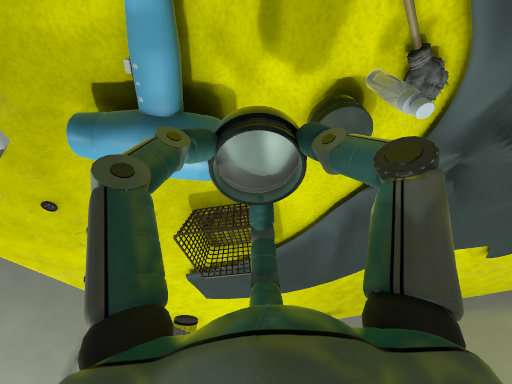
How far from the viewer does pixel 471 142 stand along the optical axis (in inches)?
9.92

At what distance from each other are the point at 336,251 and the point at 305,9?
374mm

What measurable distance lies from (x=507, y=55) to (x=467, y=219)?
275 millimetres

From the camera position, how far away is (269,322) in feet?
0.094

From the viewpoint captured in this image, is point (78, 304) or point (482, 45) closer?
point (482, 45)

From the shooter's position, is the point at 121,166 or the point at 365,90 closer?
the point at 121,166

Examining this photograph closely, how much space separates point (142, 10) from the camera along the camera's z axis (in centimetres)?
16.3

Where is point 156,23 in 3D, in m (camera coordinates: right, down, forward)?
(-0.080, -0.135, 0.168)

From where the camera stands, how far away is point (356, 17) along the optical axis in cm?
19.3

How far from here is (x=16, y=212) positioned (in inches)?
14.04

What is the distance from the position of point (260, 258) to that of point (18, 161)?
373mm

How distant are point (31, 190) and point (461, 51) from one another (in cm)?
58.2

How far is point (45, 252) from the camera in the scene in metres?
0.439

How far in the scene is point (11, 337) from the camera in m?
1.096

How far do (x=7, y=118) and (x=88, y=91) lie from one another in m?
0.114

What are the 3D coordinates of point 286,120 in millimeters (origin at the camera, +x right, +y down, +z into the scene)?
(17, -40, 118)

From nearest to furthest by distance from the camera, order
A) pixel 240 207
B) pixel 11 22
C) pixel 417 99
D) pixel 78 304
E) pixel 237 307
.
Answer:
pixel 417 99, pixel 11 22, pixel 240 207, pixel 237 307, pixel 78 304

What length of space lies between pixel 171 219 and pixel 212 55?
27.1cm

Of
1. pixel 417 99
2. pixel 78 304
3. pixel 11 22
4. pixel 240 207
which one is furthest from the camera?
pixel 78 304

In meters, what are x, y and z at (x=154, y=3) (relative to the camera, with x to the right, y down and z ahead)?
(-0.078, -0.145, 0.162)

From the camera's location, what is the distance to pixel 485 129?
0.806 ft

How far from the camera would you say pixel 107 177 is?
6.7 centimetres

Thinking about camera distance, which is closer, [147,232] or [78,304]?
[147,232]
